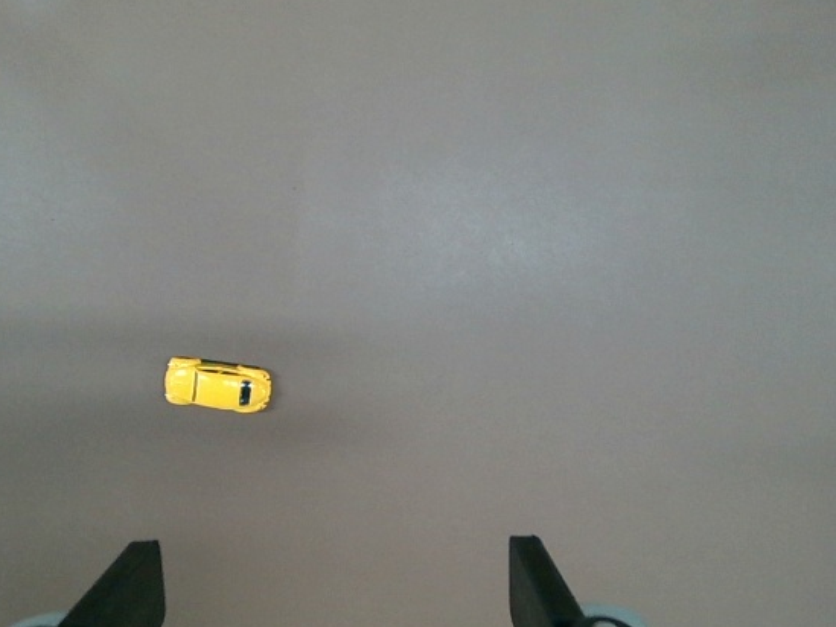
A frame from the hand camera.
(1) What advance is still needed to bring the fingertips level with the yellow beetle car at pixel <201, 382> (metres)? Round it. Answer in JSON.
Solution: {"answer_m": 0.40}
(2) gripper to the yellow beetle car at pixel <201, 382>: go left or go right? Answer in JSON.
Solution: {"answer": "left"}
